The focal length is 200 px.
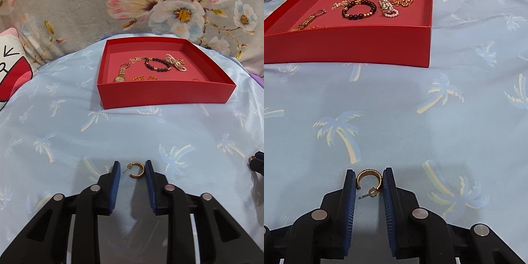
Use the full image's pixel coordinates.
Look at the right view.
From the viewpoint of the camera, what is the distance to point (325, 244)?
62mm

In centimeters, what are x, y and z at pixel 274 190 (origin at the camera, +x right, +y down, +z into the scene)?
(-8.7, 4.4, 12.2)

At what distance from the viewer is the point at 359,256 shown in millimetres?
99

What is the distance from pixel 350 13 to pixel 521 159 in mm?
308

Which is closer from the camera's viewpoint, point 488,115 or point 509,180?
point 509,180

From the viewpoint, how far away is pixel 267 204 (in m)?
0.115

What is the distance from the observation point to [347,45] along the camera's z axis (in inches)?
7.51

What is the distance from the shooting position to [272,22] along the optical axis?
23.4 cm

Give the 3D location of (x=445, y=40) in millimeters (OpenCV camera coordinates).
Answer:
(66, -115, 231)

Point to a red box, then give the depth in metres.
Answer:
(336, 48), 0.195 metres

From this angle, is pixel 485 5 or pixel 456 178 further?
pixel 485 5

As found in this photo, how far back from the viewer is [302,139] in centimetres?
15.0

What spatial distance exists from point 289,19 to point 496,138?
35.1 cm

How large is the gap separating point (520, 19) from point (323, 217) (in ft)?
1.209

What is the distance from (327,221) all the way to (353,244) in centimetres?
4.4

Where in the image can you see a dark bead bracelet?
(359, 10)

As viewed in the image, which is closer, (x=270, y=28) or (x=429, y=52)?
(x=429, y=52)

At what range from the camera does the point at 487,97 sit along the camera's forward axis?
0.565 feet

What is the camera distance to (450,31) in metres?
0.243
